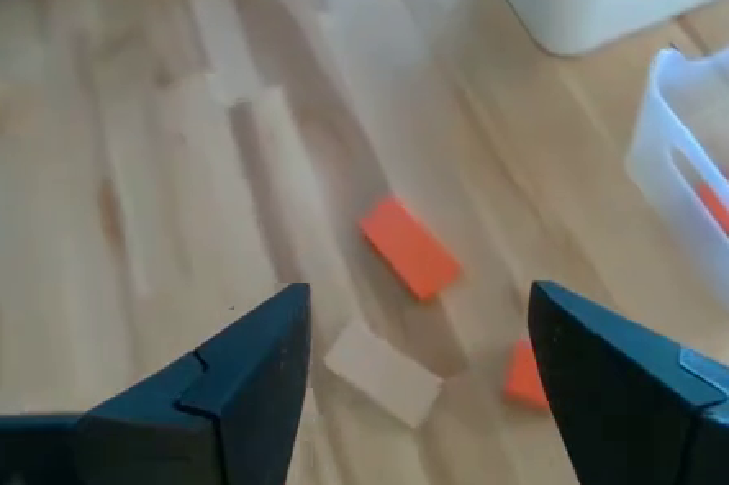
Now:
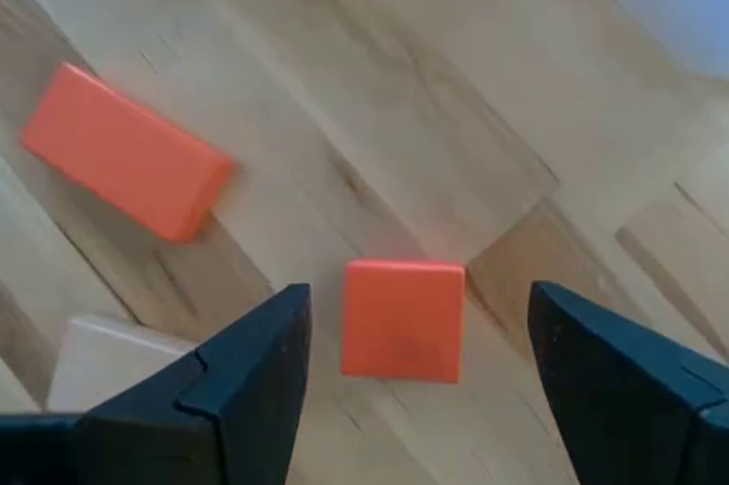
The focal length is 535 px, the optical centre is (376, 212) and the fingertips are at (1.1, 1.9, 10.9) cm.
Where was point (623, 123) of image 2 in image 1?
[678, 319]
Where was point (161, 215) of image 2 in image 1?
[418, 280]
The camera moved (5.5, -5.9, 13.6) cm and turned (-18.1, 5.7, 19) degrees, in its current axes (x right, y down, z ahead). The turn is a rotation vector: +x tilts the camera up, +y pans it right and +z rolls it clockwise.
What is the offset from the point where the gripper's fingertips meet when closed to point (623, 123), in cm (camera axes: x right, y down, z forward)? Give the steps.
In image 1: (678, 319)
Lens distortion: small
With the camera's turn undone = (678, 319) rotated by (18.1, -5.7, -19) degrees = (606, 58)
Disparity in y = 58 − 123 = -65 px
Pixels from centre = 58 − 212 = -154 px
Depth = (focal length × move down − pixels from centre × move ahead) ÷ disparity = (535 × (-5.9) − (-154) × 13.6) ÷ (-65) = (-3156.5 − (-2094.4)) ÷ (-65) = -1062.1 ÷ (-65) = 16.3 cm
Right of the camera = (x − centre x) × depth ÷ focal length = (623 − 376) × 16.3 ÷ 535 = 7.5 cm
Down from the camera = (y − centre y) × depth ÷ focal length = (123 − 212) × 16.3 ÷ 535 = -2.7 cm
From the fingertips = (right, down, depth) − fingertips = (7.5, -2.7, 16.3) − (1.1, 1.9, 10.9) = (6.4, -4.6, 5.4) cm
Would the fingertips close on that exact spot? no
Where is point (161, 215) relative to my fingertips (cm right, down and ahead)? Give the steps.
In image 1: (418, 280)
Lens distortion: small
With the camera's turn undone = (418, 280) rotated by (18.1, -5.7, -19) degrees = (357, 104)
Disparity in x = 357 − 161 = 196 px
Pixels from centre = 357 − 376 = -19 px
Depth = (focal length × move right − pixels from centre × move ahead) ÷ disparity = (535 × 5.5 − (-19) × 13.6) ÷ 196 = (2942.5 − (-258.4)) ÷ 196 = 3200.9 ÷ 196 = 16.3 cm
Right of the camera = (x − centre x) × depth ÷ focal length = (161 − 376) × 16.3 ÷ 535 = -6.6 cm
Down from the camera = (y − centre y) × depth ÷ focal length = (215 − 212) × 16.3 ÷ 535 = 0.1 cm
From the fingertips = (right, down, depth) − fingertips = (-6.6, 0.1, 16.3) − (1.1, 1.9, 10.9) = (-7.7, -1.8, 5.4) cm
Would the fingertips close on that exact spot? no
